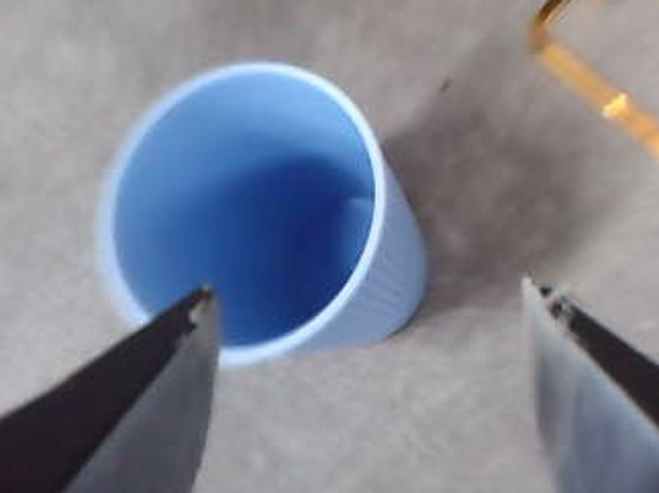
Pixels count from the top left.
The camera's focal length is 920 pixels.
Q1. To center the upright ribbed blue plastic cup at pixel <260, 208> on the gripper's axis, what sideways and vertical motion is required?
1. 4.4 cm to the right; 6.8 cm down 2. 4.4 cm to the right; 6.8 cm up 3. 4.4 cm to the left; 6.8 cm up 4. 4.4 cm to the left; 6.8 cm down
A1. 4

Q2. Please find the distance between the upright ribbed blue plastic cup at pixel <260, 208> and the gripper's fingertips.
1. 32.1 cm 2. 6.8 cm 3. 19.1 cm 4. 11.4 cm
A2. 3

